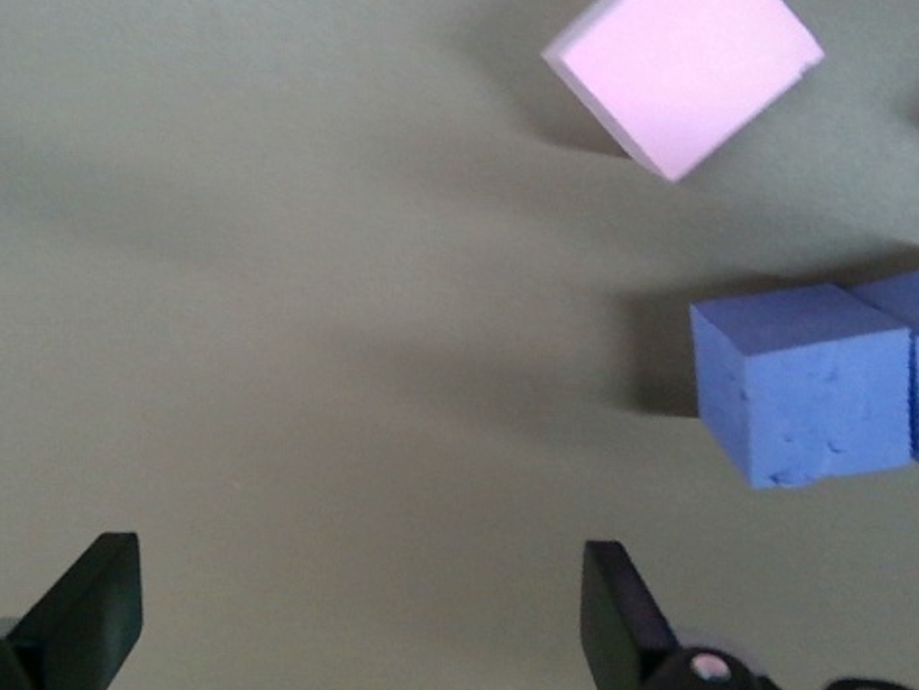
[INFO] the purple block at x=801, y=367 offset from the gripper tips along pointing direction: 12.0 centimeters
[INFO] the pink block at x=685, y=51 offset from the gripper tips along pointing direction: 9.6 centimeters
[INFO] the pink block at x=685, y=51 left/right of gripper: right
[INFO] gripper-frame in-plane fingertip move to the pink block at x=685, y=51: right 10.2 centimeters and up 13.4 centimeters
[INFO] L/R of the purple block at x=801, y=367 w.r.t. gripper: right
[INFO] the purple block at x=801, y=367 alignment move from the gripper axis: right 15.8 centimeters and up 2.4 centimeters
